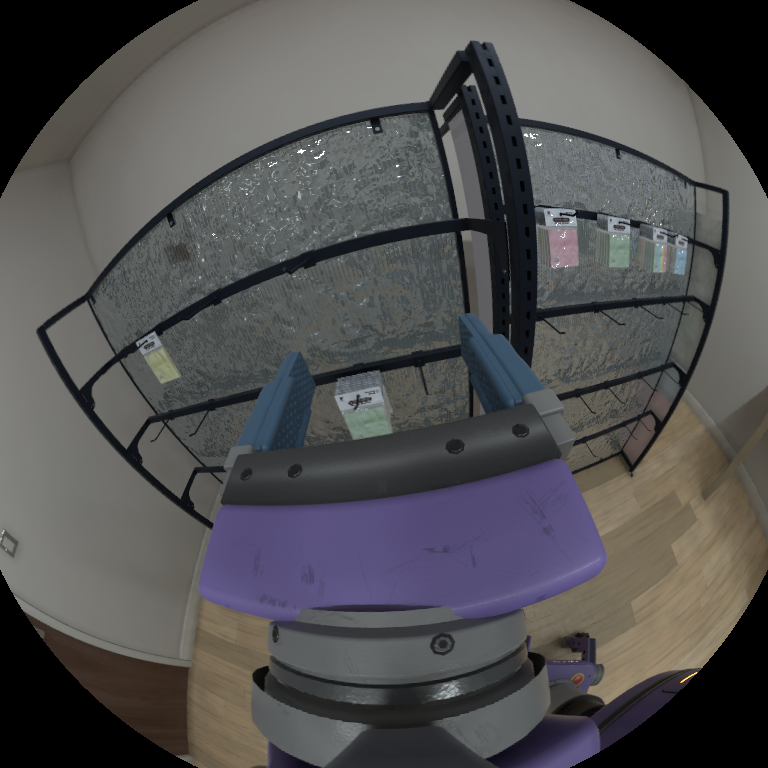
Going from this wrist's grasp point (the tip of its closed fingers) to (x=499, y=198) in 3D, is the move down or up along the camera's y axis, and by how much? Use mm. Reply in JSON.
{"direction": "up", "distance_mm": 258}

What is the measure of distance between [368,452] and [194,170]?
1203 millimetres

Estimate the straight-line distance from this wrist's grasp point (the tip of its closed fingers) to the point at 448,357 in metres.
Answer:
0.365

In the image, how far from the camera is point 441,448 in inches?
2.40

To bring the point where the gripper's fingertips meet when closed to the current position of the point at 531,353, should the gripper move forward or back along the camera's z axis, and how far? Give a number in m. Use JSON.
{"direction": "forward", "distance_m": 0.150}

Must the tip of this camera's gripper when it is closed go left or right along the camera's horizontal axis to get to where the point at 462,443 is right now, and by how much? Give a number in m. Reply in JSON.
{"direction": "right", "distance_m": 0.021}

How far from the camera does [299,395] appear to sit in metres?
0.136

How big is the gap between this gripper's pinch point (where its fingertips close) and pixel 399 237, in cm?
29.1

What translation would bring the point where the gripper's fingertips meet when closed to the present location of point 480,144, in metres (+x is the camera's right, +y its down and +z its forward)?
(0.139, -0.323, 0.083)

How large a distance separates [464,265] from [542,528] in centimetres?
46.9

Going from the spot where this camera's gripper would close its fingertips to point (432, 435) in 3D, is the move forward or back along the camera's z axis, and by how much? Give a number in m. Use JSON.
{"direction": "back", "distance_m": 0.087}

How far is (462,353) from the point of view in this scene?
0.491 feet

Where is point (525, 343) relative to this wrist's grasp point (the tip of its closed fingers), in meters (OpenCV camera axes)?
(0.183, -0.033, 0.141)

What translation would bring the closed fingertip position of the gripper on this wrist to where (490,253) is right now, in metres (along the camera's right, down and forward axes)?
(0.175, -0.193, 0.205)

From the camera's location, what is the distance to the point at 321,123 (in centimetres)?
24.8

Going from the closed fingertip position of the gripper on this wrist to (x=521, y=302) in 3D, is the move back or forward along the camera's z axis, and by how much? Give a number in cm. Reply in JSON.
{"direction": "forward", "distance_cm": 10.7}

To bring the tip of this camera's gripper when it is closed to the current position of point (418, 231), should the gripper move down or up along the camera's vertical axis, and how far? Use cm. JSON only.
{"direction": "up", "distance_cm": 21.7}

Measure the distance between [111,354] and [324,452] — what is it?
5.423 feet

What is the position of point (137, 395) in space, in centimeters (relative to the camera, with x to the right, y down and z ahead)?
(-141.1, 6.6, 99.0)

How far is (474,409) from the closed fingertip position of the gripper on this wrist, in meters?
1.275
